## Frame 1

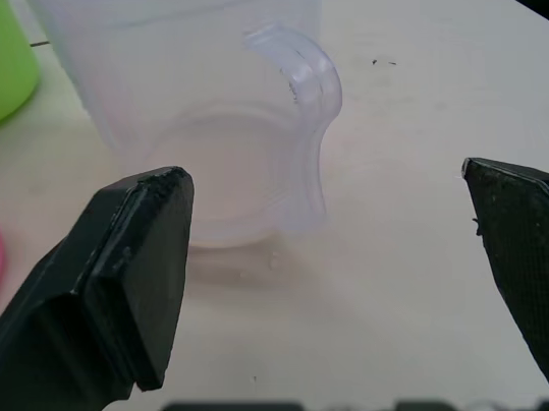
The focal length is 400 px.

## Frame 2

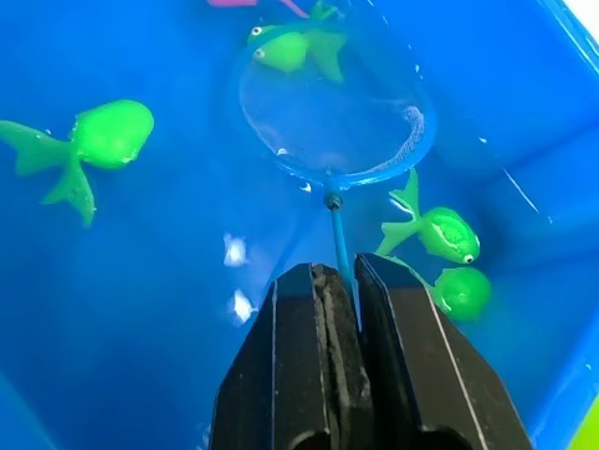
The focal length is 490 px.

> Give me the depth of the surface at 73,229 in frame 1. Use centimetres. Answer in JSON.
{"result_cm": 6.4}
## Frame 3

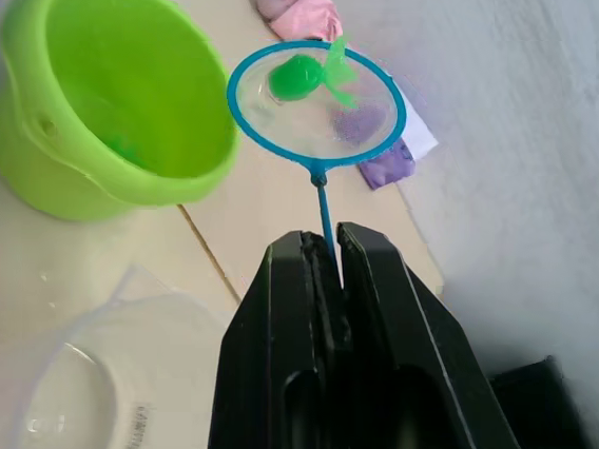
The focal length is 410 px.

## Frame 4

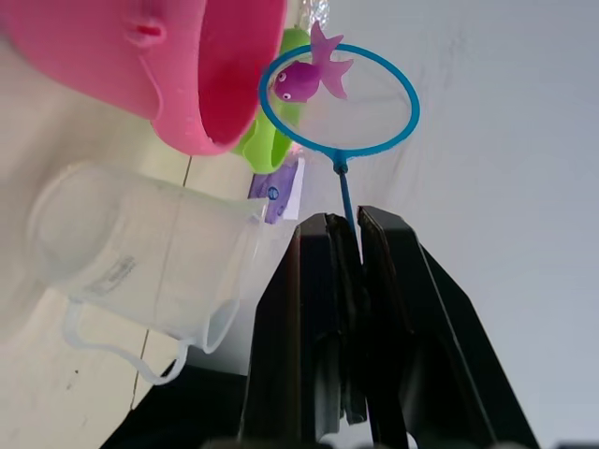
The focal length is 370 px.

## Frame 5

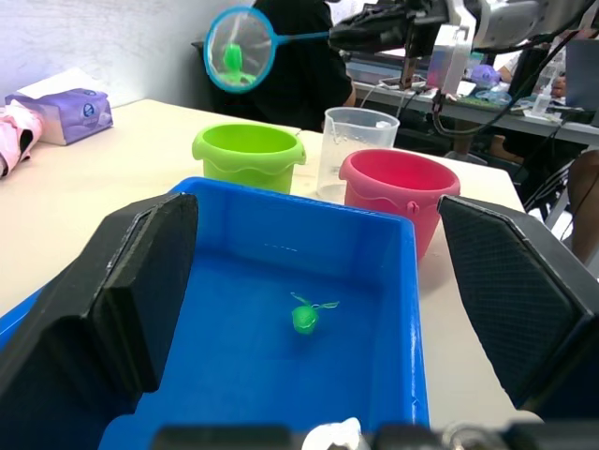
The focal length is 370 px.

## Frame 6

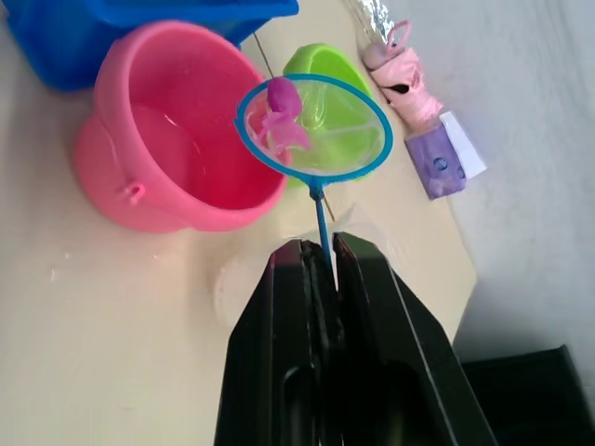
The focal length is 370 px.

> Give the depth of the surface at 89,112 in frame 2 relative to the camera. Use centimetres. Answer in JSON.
{"result_cm": 14.2}
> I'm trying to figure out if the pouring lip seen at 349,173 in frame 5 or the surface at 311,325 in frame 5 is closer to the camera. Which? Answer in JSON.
{"result": "surface at 311,325 in frame 5"}
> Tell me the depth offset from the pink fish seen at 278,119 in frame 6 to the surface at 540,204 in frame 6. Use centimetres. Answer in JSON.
{"result_cm": 47.1}
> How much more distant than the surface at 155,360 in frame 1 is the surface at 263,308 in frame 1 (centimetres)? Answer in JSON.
{"result_cm": 7.4}
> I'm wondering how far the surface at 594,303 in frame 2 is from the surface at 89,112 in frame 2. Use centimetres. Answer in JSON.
{"result_cm": 15.0}
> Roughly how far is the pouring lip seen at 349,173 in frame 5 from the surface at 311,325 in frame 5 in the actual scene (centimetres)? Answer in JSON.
{"result_cm": 15.2}
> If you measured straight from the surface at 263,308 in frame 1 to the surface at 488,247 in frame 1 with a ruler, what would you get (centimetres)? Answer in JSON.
{"result_cm": 8.0}
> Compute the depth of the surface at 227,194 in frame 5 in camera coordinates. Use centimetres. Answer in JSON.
{"result_cm": 30.2}
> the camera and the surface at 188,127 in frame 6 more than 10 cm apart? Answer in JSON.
{"result": true}
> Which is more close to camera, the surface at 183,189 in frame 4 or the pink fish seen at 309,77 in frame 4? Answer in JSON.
{"result": "pink fish seen at 309,77 in frame 4"}
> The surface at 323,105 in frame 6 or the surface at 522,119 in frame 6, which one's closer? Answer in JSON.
{"result": "surface at 323,105 in frame 6"}
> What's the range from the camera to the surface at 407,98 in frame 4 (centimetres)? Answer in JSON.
{"result_cm": 18.7}
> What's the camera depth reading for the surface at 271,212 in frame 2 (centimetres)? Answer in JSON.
{"result_cm": 15.6}
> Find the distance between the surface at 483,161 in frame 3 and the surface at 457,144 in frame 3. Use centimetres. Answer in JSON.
{"result_cm": 4.1}
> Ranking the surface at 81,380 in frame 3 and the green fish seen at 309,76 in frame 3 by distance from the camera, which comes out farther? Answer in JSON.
{"result": "surface at 81,380 in frame 3"}
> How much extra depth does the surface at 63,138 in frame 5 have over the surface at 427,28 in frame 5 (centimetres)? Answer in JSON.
{"result_cm": 21.8}
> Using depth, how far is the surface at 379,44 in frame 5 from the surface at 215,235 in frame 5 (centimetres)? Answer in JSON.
{"result_cm": 23.8}
